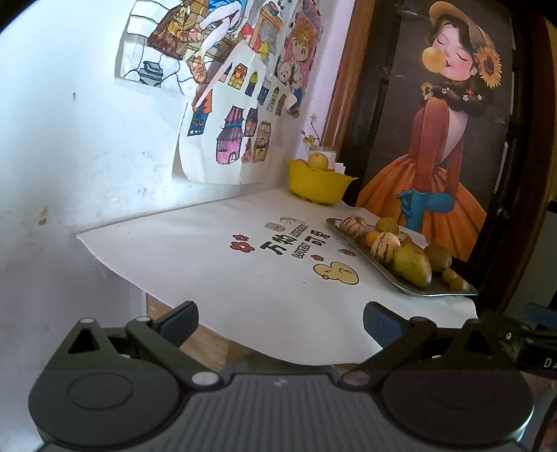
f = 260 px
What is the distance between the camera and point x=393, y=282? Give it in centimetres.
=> around 31.0cm
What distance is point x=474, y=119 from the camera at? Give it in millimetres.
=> around 774mm
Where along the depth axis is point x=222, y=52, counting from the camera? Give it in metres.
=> around 0.322m
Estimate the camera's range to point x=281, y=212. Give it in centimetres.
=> around 53.4cm
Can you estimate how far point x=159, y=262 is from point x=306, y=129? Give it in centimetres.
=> around 72.5cm
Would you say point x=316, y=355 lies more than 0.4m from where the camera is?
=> no
